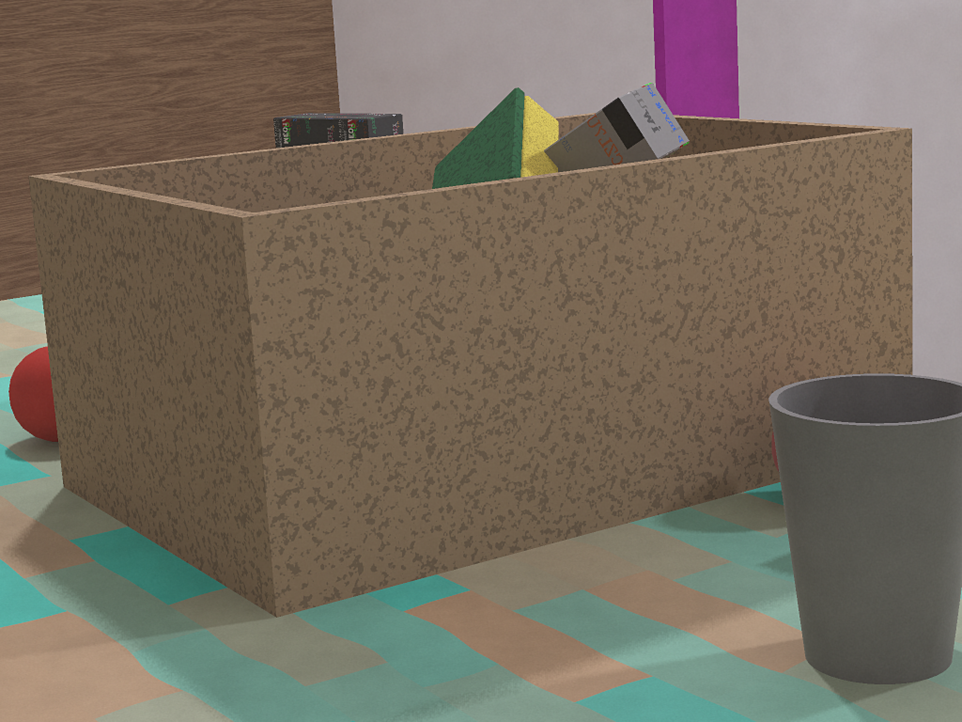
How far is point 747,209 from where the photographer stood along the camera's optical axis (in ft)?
2.76

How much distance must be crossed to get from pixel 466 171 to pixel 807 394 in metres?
0.30

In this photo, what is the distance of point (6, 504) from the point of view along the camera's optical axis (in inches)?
36.20

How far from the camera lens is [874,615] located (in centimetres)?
62.2

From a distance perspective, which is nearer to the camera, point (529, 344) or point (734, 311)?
point (529, 344)

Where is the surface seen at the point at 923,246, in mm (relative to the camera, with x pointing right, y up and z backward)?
(1069, 276, -4185)

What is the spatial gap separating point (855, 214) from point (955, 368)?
3.46m

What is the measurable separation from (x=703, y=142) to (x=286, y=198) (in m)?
0.25

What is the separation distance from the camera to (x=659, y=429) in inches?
32.74

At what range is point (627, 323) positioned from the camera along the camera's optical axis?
0.81 metres

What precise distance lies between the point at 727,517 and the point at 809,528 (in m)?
0.20

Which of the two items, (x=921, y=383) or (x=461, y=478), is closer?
(x=921, y=383)

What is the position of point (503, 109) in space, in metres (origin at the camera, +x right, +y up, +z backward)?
(0.012, 0.134, -0.925)

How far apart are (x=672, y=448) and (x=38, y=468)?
37.5 centimetres

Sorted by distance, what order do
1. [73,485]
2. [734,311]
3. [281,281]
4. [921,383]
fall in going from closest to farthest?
1. [921,383]
2. [281,281]
3. [734,311]
4. [73,485]

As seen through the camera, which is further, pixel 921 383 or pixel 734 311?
pixel 734 311

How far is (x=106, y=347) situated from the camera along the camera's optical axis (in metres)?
0.85

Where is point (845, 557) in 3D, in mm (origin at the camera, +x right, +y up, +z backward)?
(130, -70, -618)

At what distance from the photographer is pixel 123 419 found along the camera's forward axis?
84.9 centimetres

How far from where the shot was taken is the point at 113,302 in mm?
834

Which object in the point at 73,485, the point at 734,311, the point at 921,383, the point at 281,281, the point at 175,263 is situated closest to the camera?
the point at 921,383

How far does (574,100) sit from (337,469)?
4046mm

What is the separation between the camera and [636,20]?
4533 millimetres
